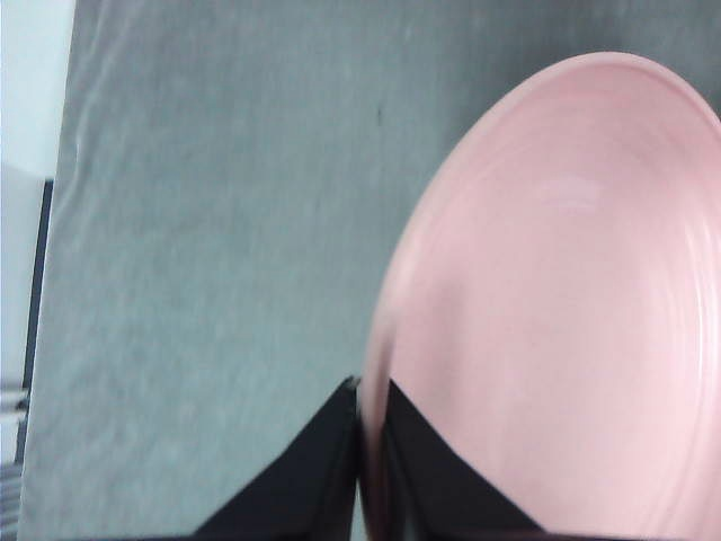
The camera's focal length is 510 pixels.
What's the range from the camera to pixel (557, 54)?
Around 0.43 metres
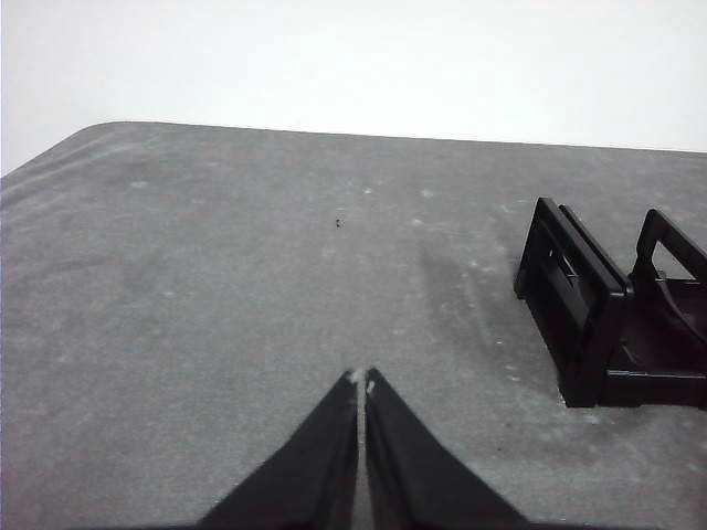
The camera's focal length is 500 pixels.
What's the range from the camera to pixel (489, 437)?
Around 0.27 metres
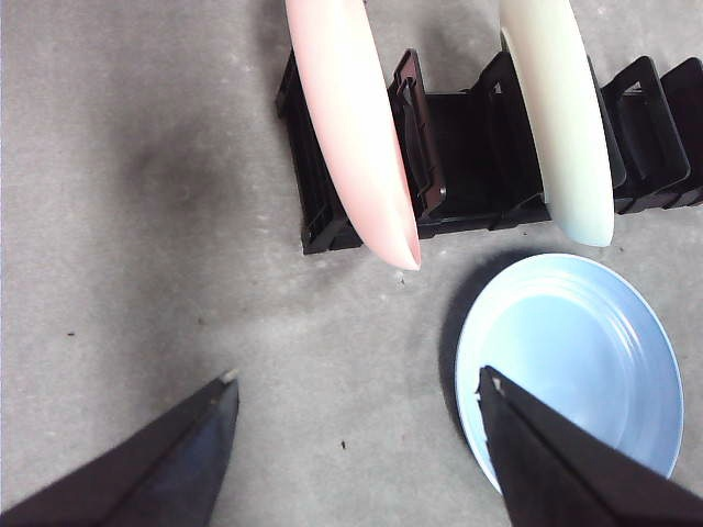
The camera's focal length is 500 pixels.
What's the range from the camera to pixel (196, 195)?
Around 0.34 metres
